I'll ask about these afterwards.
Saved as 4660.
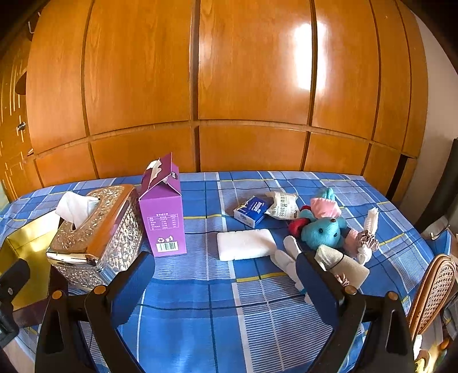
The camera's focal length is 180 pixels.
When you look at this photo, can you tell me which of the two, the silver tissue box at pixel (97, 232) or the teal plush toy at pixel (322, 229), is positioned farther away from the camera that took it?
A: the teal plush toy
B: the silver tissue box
A

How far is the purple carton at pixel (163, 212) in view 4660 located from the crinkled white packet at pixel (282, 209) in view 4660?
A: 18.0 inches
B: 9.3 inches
B

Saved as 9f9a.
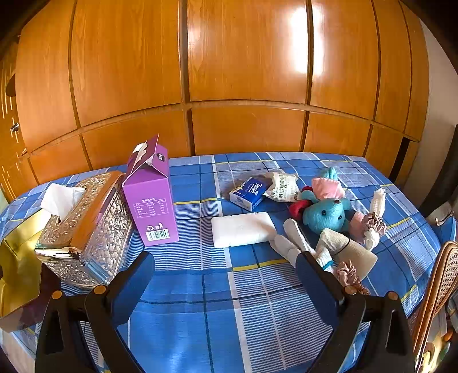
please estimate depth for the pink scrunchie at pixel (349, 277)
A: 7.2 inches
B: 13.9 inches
A

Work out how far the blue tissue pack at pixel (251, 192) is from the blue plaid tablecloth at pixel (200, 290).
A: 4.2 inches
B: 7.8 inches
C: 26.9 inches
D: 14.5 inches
B

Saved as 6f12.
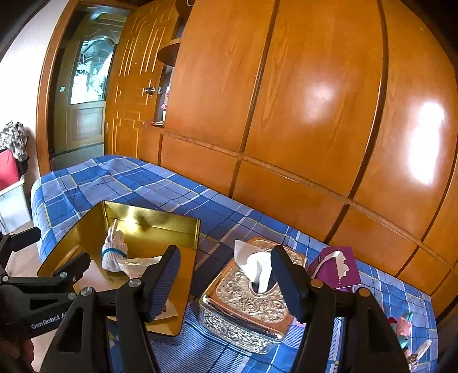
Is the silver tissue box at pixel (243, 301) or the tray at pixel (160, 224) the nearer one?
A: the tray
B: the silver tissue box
B

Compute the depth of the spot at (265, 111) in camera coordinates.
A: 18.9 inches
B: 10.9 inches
A

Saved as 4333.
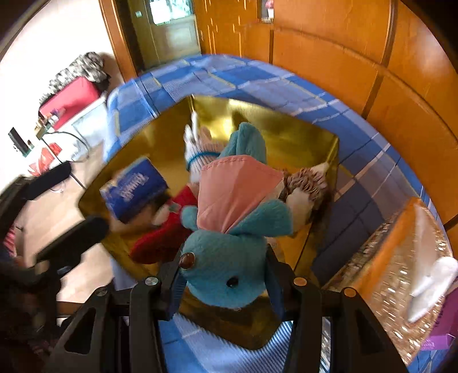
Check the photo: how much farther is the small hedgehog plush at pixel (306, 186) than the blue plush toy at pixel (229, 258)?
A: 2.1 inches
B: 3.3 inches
B

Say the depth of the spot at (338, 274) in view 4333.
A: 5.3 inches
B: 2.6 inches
A

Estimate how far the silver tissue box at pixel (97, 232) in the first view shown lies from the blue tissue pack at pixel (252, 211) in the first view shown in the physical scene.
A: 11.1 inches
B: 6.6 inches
A

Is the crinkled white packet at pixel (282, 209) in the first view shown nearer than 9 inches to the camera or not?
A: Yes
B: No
B

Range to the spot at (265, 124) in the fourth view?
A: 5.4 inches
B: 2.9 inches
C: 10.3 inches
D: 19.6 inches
C

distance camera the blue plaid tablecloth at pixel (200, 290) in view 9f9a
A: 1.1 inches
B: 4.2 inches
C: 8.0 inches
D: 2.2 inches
C

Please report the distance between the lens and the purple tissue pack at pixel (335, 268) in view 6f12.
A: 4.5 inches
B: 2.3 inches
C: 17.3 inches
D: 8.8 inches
D

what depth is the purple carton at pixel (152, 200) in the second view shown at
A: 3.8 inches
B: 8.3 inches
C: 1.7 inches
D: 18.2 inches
B

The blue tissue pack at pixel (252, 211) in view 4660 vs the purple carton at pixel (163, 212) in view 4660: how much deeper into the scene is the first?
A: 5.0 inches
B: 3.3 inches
A

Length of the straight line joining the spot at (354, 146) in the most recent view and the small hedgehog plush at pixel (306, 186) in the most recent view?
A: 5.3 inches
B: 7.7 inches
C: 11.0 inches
B

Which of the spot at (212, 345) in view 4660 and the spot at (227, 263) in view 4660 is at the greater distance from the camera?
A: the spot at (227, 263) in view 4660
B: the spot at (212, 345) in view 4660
A

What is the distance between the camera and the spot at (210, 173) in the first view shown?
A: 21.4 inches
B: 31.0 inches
A

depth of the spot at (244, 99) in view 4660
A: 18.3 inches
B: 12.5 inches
A

